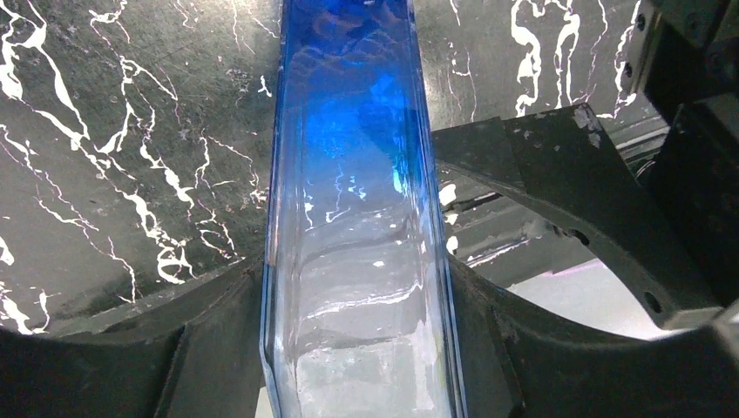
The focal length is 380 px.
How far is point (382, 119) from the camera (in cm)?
13.6
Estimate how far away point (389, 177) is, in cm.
12.8
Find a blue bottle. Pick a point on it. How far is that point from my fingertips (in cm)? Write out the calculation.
Where the fingertips would meet: at (356, 257), depth ~ 14.9 cm
Blue bottle: at (360, 356), depth ~ 11.0 cm
Forward = object depth - fingertip depth = 11.0 - 14.9 = -3.9 cm
Right of the fingertips ~ 0.2 cm
Down from the fingertips ~ 2.4 cm
Total distance = sqrt(forward**2 + right**2 + down**2) = sqrt((-3.9)**2 + 0.2**2 + 2.4**2) = 4.6 cm
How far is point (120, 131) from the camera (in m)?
0.269
